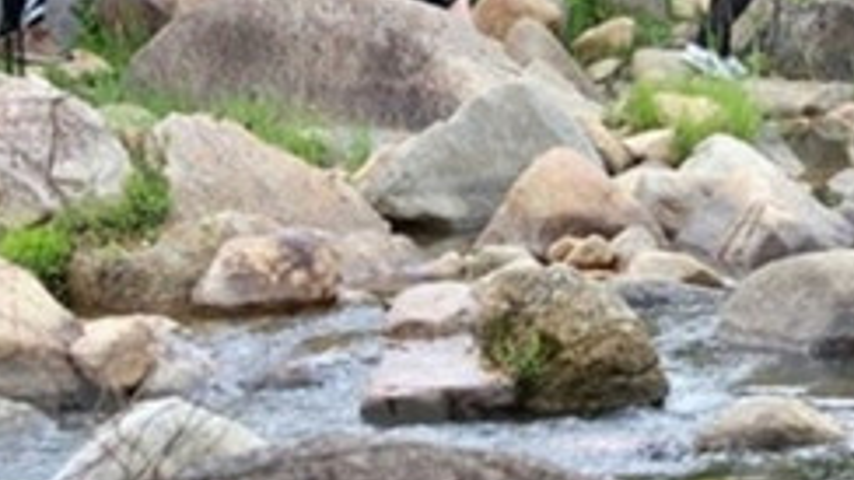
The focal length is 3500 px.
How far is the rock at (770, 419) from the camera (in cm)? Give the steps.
Edges: (695, 433), (845, 430)
Real size ≈ 38.9 cm
Size in the image = √((845 - 695)² + (433 - 430)²) = 150 px
Depth = focal length × real size / size in the image = 3500 × 38.9 / 150 = 907.7 cm
